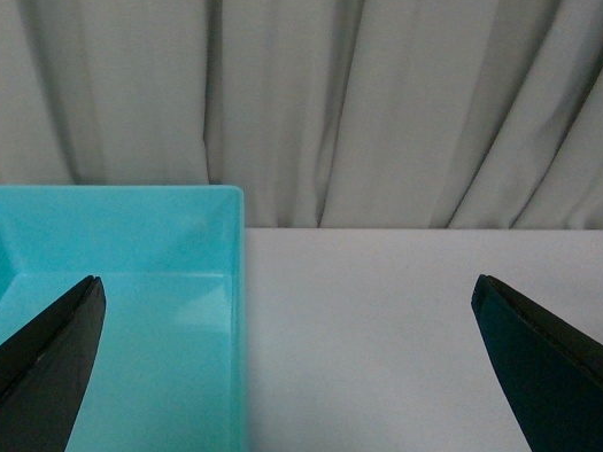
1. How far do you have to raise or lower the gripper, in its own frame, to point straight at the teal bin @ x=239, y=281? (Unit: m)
0.154 metres down.
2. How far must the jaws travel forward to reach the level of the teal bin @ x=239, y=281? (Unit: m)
Approx. 0.170 metres.
